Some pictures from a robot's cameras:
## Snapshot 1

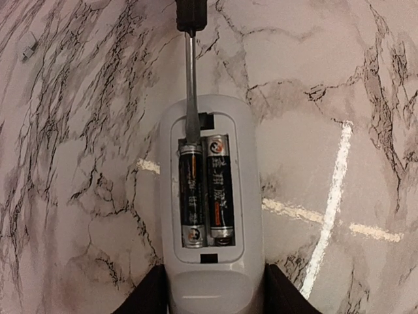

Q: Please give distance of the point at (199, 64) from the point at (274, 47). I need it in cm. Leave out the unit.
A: 4.7
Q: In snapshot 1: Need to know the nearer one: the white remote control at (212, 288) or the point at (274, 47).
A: white remote control at (212, 288)
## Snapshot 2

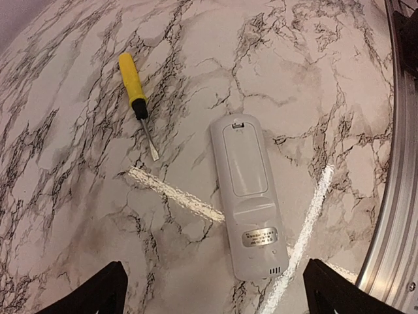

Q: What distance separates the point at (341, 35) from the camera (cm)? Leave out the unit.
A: 25.1
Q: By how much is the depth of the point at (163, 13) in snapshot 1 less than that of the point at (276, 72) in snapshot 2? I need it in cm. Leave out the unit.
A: 9.2
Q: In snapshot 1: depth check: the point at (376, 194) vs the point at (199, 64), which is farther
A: point at (199, 64)
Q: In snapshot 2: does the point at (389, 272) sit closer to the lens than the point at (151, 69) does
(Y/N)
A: Y
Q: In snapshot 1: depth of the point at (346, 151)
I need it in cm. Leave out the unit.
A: 10.1
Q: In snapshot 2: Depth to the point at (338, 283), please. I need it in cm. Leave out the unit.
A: 6.6
